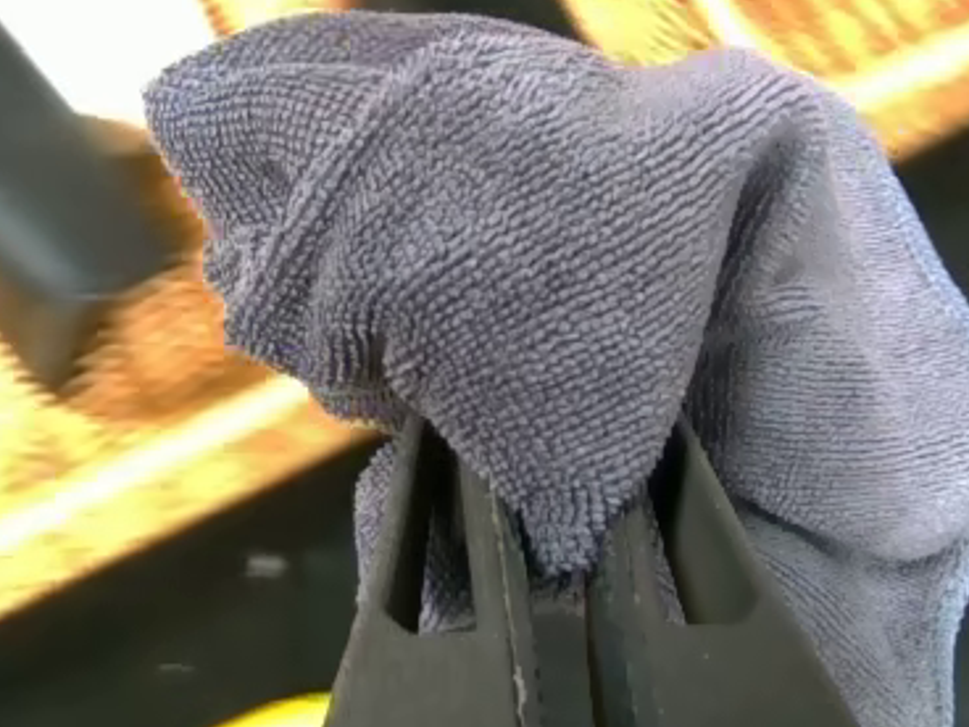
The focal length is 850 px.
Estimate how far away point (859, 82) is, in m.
0.224
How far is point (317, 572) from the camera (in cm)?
25.5
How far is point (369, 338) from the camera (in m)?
0.091
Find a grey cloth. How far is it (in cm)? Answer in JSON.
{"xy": [556, 243], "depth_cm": 8.4}
